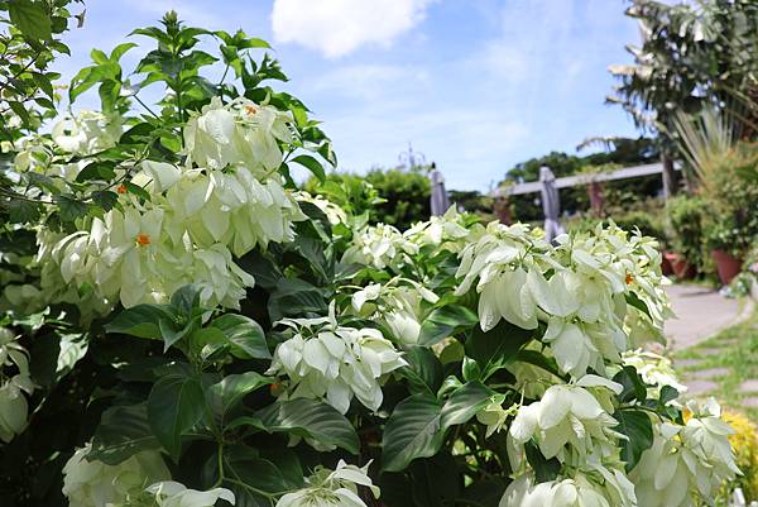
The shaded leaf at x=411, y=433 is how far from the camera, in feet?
4.5
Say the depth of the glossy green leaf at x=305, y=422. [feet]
4.3
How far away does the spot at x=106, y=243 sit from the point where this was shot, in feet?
4.8
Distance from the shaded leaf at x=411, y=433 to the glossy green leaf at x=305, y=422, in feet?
0.4
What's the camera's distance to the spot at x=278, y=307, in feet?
4.9
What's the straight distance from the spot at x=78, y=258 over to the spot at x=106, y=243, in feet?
0.2
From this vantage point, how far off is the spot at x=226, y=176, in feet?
4.6
